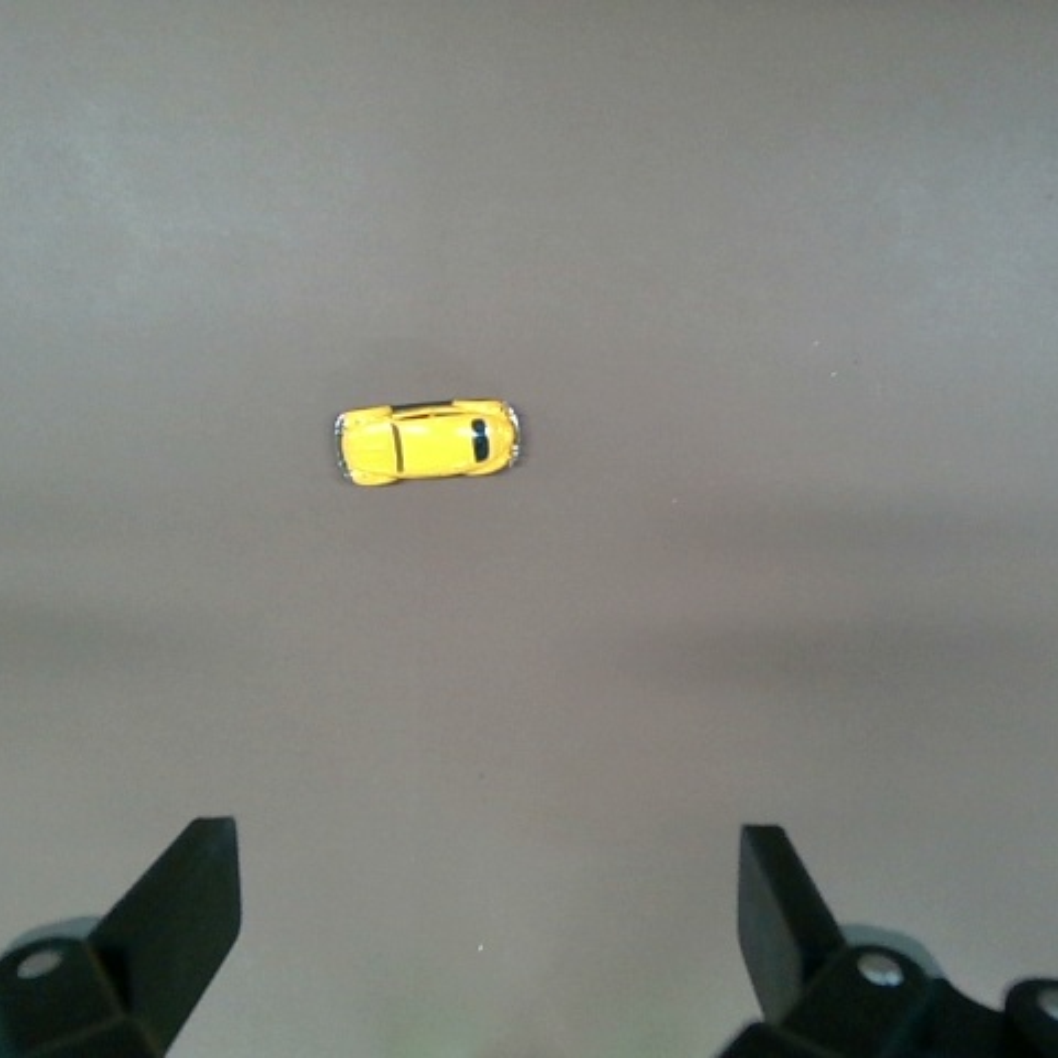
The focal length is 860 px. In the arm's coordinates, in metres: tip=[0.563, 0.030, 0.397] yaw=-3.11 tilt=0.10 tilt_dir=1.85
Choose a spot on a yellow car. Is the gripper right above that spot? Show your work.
Yellow car: at (455, 439)
Where the gripper would land: (514, 497)
Error right in the picture: about -0.034 m
Error up in the picture: about 0.041 m
Picture right, in the arm's axes = (cos(yaw), sin(yaw)) = (cos(-3.11), sin(-3.11)) = (-1.000, -0.032)
Picture up, in the arm's axes = (-sin(yaw), cos(yaw)) = (0.032, -1.000)
Move = error right * picture right + error up * picture up = -0.034 * (-1.000, -0.032) + 0.041 * (0.032, -1.000) = (0.035, -0.040) m
New position = tip + move = (0.563, 0.030) + (0.035, -0.040) = (0.598, -0.010) m
Length of the move = sqrt(0.035^2 + (-0.040)^2) = 0.053 m
Lined up (within 0.02 m)? 0.053 >= 0.02, so no
